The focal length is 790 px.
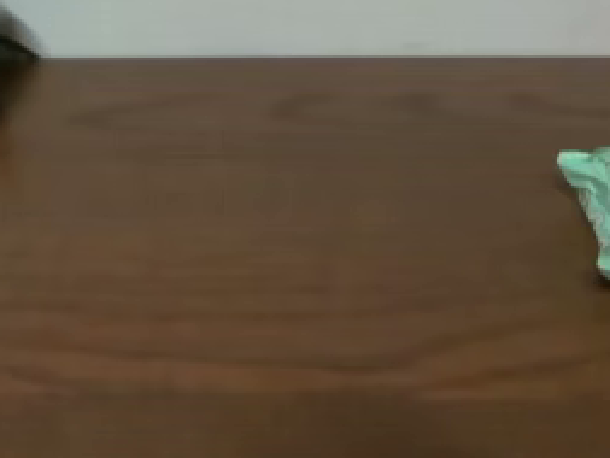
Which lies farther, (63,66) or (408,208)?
(63,66)

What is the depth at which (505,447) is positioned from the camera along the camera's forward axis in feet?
1.025

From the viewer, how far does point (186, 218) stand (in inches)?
16.95

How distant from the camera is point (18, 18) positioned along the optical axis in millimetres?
579

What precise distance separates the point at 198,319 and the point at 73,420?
0.076m

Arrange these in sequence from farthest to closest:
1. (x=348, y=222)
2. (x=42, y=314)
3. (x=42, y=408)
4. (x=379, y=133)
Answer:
(x=379, y=133) → (x=348, y=222) → (x=42, y=314) → (x=42, y=408)

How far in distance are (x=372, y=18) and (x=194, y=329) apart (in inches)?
12.95

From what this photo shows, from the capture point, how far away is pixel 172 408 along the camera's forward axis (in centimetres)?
32.0

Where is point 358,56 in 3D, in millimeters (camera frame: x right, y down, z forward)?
(40, -135, 611)

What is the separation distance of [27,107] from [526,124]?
1.132 ft

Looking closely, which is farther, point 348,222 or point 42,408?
point 348,222

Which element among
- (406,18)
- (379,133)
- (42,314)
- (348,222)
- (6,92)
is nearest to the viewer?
(42,314)

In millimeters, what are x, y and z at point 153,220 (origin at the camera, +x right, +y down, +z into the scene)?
(-84, -5, 427)

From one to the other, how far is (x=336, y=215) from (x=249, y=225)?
0.161 feet

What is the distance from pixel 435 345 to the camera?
1.167 ft

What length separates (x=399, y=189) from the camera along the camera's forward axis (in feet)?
1.511

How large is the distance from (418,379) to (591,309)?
0.098 metres

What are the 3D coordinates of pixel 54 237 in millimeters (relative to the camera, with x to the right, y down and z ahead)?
(-135, 4, 412)

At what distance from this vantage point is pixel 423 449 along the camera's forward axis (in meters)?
0.310

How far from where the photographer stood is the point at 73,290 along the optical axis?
0.377 m

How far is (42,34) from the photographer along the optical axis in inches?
23.20

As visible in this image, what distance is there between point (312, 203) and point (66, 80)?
245 millimetres
